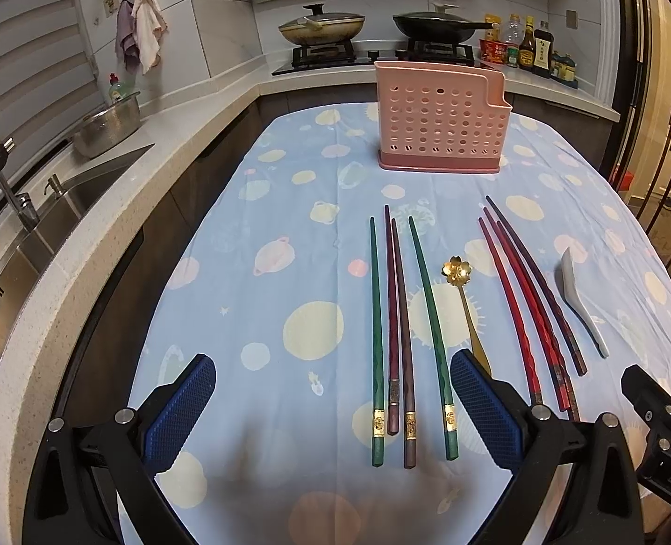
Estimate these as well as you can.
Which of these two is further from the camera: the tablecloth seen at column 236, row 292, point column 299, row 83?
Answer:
point column 299, row 83
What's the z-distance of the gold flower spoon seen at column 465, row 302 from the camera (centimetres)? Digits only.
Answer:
22.9
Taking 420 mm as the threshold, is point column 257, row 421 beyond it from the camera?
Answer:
Nope.
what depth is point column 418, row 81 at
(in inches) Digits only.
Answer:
10.7
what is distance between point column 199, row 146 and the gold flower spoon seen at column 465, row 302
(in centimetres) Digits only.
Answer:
50.1
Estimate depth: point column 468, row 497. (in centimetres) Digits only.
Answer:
12.9
